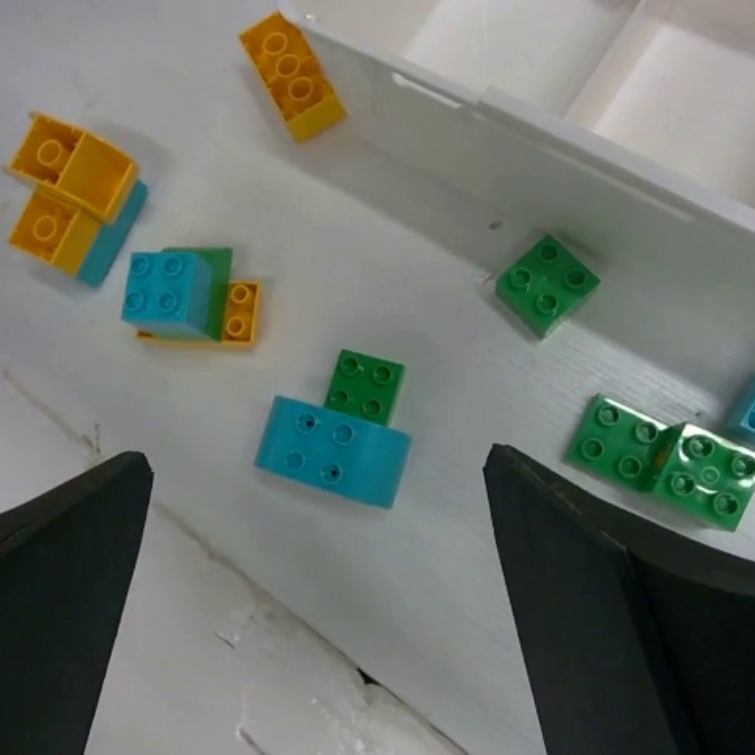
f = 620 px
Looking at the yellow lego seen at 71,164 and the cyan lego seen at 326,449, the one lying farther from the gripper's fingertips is the yellow lego.
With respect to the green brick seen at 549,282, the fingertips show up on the left side of the frame.
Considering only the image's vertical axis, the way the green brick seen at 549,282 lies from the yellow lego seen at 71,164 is down.
